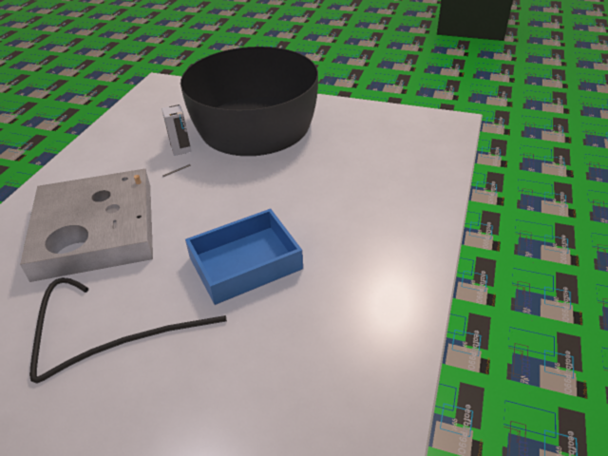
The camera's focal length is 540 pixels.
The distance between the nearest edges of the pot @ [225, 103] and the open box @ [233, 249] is 15.6 cm.
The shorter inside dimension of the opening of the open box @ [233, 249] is 7.9 cm.
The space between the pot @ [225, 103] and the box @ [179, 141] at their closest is 0.9 cm.
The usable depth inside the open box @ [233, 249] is 2.8 cm.
